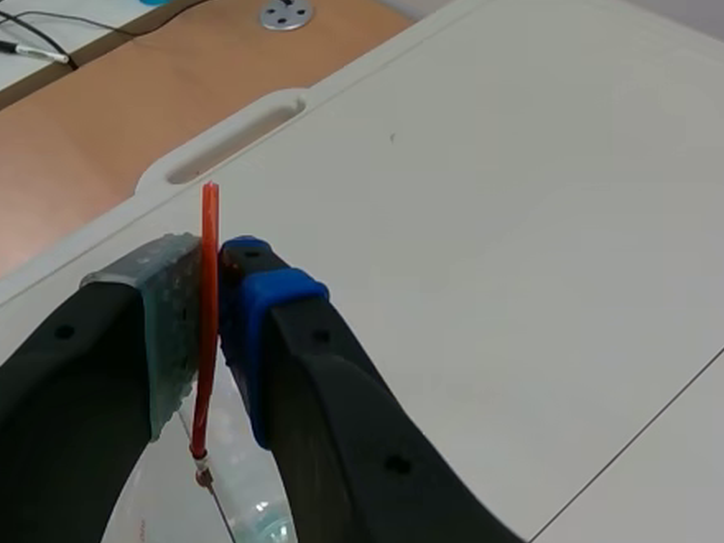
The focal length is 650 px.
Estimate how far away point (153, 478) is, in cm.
28.5
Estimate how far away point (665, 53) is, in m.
0.401
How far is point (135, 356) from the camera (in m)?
0.099
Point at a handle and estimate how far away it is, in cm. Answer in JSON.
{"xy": [211, 147], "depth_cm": 41.4}
